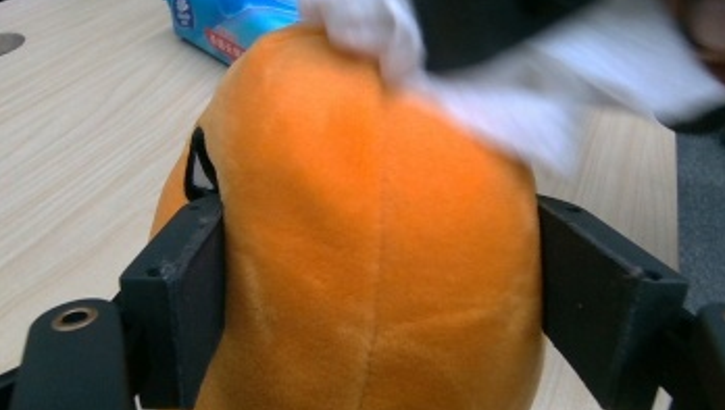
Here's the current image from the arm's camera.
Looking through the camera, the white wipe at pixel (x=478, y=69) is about nine centimetres away.
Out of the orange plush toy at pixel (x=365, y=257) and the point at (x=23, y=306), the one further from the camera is the point at (x=23, y=306).
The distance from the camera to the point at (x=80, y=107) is thirty centimetres.
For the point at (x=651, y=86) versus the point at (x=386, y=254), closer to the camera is the point at (x=386, y=254).
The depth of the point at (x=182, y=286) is six centimetres.
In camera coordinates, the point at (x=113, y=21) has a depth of thirty-nine centimetres.
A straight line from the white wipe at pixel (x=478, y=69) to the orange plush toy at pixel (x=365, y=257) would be four centimetres long.
